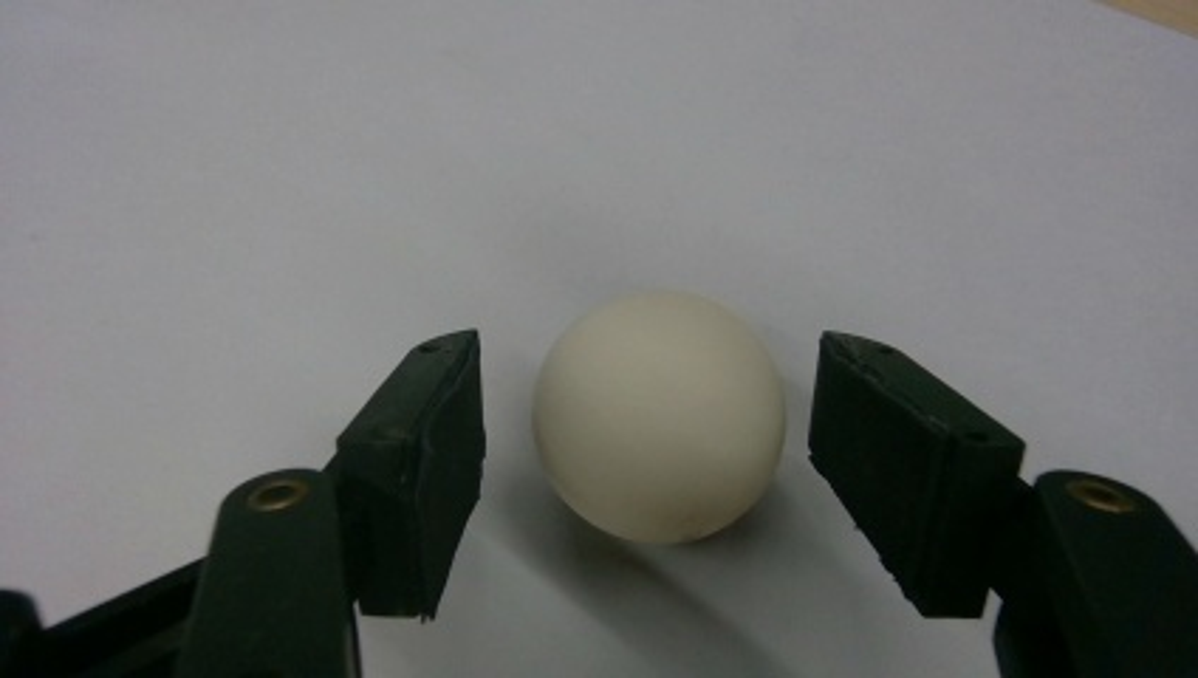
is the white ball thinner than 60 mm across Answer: yes
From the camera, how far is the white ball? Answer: Somewhere near 84 mm.
